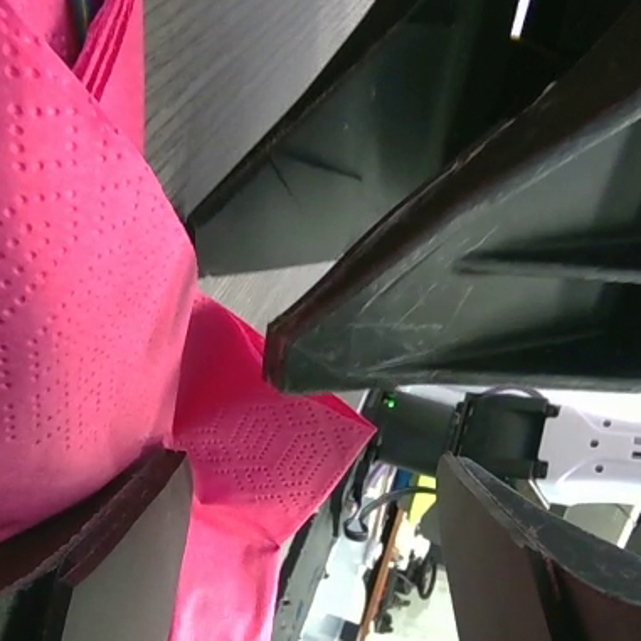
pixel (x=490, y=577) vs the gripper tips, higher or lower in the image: lower
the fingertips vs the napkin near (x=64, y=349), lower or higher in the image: lower
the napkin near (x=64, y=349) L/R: left
